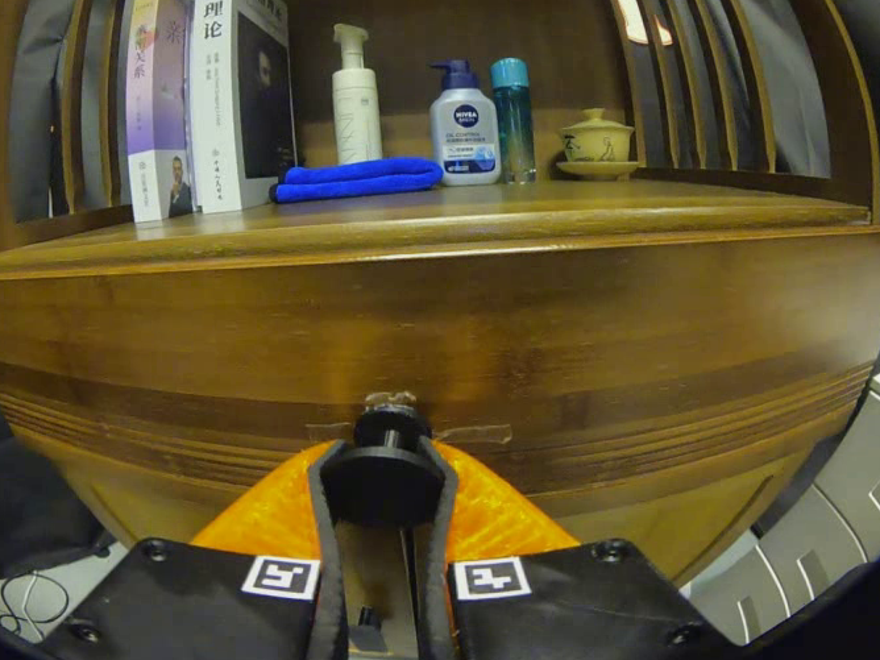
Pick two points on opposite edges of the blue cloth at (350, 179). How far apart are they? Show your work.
Physical size ~ 13.4 cm
Edges: (273, 187), (440, 170)
Apparent size = sqrt((440 - 273)**2 + (187 - 170)**2) = 168 px
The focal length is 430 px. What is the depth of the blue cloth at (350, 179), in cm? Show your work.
Depth = focal length * physical size / apparent size = 430 * 13.4 / 168 = 34.3 cm
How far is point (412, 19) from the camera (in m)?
0.439
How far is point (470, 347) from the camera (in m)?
0.145
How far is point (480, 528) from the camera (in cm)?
8.4
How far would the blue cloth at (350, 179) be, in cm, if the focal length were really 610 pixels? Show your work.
Depth = focal length * physical size / apparent size = 610 * 13.4 / 168 = 48.7 cm
